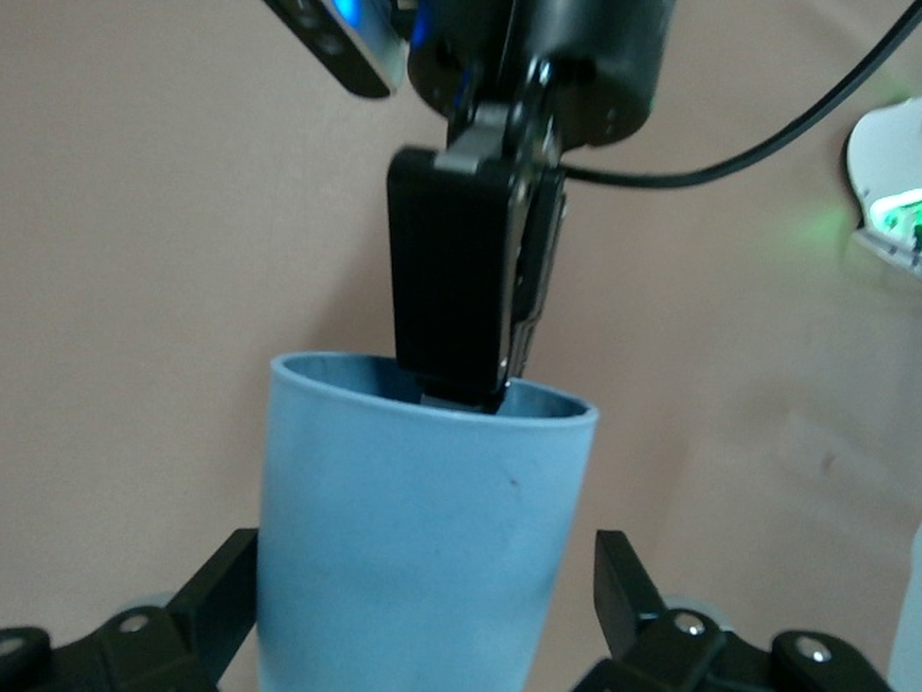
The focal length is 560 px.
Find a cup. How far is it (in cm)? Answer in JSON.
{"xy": [414, 525], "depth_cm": 11.3}
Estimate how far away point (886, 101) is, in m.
0.707
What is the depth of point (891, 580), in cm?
64.4
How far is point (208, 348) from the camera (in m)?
0.441
